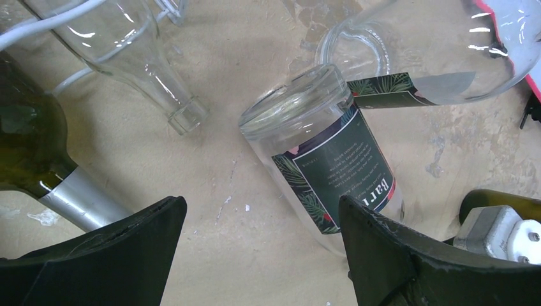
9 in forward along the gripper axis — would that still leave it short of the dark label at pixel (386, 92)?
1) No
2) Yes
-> 1)
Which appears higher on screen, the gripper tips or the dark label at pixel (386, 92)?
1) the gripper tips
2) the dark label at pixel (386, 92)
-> 2)
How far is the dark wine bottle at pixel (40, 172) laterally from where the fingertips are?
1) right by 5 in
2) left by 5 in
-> 2)
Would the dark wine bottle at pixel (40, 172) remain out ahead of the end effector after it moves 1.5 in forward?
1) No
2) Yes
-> 1)
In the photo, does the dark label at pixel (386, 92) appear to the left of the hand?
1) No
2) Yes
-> 1)
